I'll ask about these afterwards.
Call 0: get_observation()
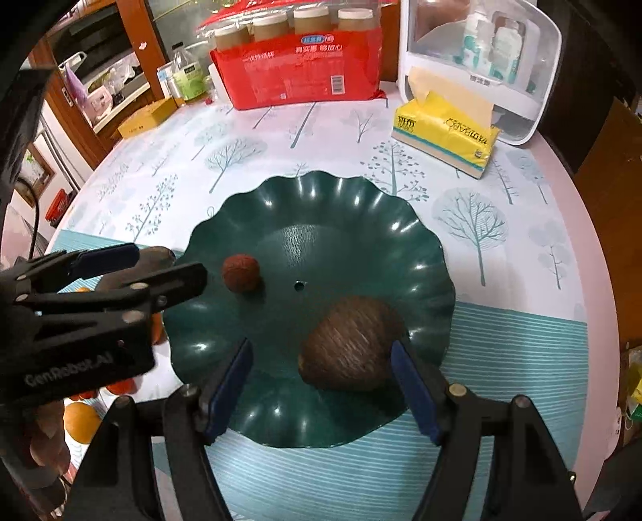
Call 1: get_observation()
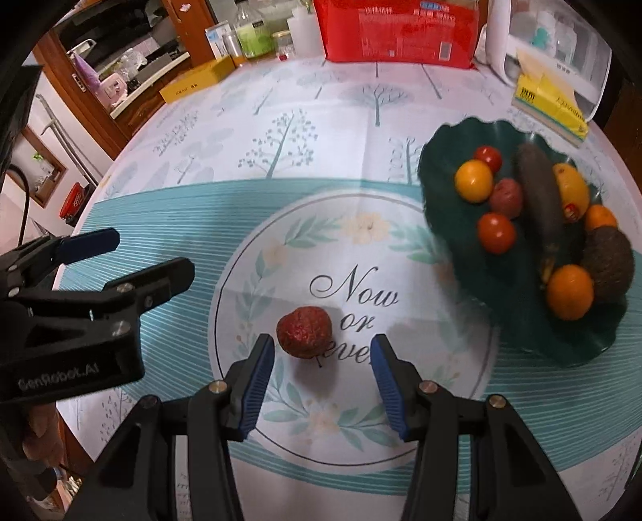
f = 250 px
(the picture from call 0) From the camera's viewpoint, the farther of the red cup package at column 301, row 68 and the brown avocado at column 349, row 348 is the red cup package.
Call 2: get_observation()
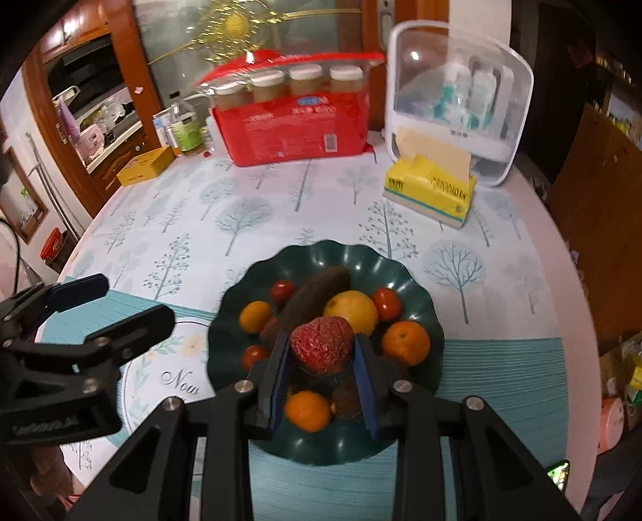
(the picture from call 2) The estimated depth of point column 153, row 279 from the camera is 32.3 cm.
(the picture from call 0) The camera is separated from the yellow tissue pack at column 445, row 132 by 23.4 cm.
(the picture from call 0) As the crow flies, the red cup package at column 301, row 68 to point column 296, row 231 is 31.0 cm.
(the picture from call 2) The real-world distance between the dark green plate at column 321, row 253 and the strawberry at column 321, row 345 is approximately 19.7 cm.
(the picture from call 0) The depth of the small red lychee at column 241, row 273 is 18.6 cm.
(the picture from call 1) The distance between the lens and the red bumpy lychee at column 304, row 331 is 12.7 cm.
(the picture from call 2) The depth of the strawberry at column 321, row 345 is 10.5 cm.
